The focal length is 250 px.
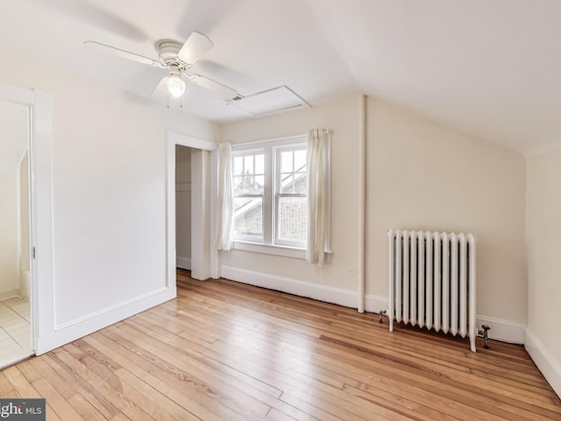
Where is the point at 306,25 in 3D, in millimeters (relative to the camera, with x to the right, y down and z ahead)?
(171, -1205, 1607)

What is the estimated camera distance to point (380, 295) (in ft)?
8.75

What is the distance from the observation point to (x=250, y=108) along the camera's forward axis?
3.15 metres

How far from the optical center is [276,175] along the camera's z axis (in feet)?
11.4

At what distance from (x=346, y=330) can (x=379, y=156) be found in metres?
1.82

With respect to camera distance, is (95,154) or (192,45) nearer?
(192,45)

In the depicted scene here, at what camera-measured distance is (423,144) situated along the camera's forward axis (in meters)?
2.40

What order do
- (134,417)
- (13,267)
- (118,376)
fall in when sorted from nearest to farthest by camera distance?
(134,417) < (118,376) < (13,267)

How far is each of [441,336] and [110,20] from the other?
353 centimetres

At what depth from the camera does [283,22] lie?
1588 millimetres

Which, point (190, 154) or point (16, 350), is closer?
point (16, 350)

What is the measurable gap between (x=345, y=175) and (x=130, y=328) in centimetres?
276

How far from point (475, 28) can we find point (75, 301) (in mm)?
3394

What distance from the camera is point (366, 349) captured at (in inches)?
81.4

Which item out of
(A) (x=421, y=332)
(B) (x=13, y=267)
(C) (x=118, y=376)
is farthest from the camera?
(B) (x=13, y=267)

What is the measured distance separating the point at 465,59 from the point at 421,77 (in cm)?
46

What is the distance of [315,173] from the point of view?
2.96 metres

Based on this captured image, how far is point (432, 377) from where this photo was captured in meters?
1.71

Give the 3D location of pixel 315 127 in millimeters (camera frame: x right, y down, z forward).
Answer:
(436, -1026, 3055)

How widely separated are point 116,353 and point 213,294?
52.1 inches

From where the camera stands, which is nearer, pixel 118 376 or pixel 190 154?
pixel 118 376

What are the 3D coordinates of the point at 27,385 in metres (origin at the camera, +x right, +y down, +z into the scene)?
(-1.71, 1.19, 1.78)

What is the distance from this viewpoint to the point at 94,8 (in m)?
1.54
